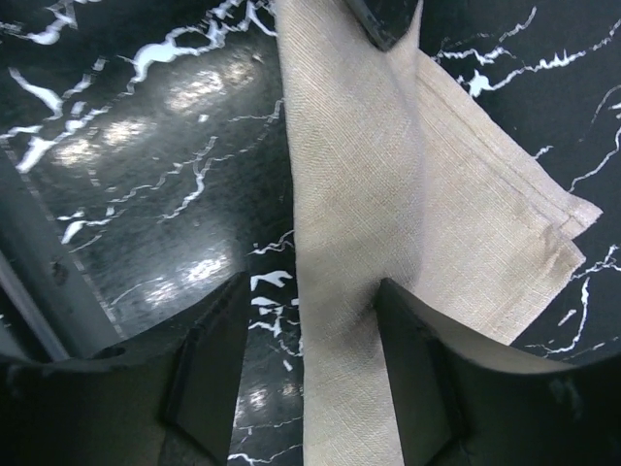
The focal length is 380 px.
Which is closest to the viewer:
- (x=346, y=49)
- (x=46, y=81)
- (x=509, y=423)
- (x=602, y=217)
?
(x=509, y=423)

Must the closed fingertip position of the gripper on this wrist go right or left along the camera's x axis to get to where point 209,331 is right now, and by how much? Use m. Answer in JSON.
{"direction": "left", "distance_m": 0.024}

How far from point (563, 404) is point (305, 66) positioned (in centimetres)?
12.4

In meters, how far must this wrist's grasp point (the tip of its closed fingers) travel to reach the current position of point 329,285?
0.008

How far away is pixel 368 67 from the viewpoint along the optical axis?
137 millimetres

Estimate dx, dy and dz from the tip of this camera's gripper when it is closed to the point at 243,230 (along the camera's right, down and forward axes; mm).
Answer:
(-30, -22, 23)

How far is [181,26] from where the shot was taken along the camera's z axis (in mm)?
155

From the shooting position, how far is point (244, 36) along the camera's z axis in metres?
0.157

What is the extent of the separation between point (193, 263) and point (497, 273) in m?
0.140

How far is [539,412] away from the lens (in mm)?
47

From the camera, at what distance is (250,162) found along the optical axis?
16.6 cm

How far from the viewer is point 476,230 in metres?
0.172

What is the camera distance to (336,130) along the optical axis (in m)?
0.137

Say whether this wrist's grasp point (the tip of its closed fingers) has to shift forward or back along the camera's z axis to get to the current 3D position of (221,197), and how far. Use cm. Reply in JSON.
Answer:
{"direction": "forward", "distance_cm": 1.9}

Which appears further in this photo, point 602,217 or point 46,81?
point 602,217

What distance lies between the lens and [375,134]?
139 millimetres

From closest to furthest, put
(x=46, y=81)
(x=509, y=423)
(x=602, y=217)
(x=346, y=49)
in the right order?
(x=509, y=423) → (x=346, y=49) → (x=46, y=81) → (x=602, y=217)

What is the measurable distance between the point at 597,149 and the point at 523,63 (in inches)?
2.11

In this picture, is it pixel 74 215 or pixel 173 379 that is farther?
pixel 74 215

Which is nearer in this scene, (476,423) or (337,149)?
(476,423)

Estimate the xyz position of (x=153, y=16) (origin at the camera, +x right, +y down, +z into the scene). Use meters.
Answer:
(-0.066, -0.090, 0.153)

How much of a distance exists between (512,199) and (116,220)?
17.7 cm

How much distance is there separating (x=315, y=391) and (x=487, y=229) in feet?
0.346

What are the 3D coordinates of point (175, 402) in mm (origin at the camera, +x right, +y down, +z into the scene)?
(-27, 32, 73)

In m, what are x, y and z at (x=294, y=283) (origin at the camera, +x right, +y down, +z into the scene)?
(-0.009, 0.022, 0.178)

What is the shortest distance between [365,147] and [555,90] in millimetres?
98

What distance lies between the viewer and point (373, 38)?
133 mm
